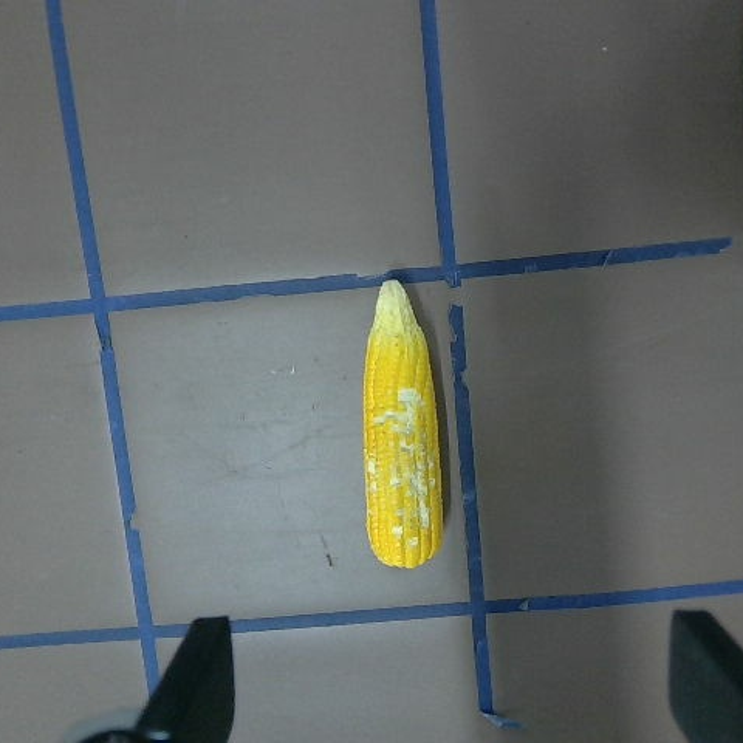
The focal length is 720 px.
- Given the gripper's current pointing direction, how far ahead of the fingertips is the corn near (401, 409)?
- I'd say 0.277 m.
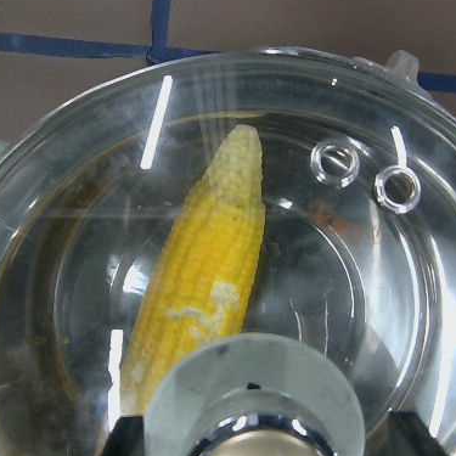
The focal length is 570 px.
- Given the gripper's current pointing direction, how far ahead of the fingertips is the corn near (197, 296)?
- I'd say 0.081 m.
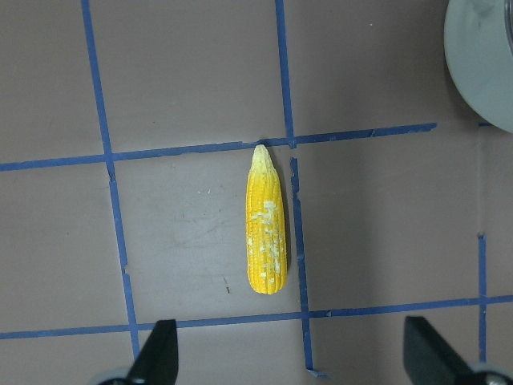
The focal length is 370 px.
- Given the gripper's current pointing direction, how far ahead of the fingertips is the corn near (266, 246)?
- I'd say 0.274 m.
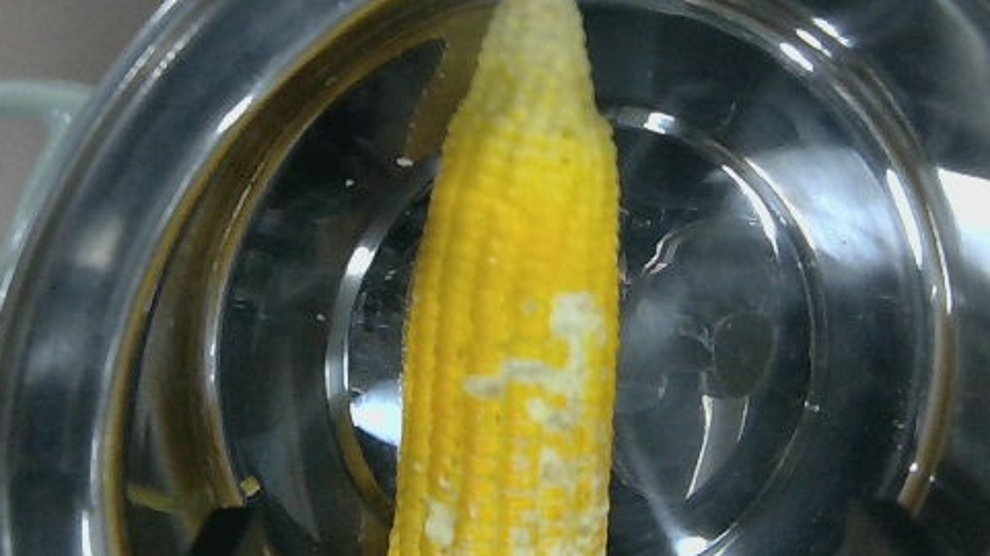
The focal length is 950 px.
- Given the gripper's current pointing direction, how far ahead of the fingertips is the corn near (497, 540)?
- I'd say 0.029 m.
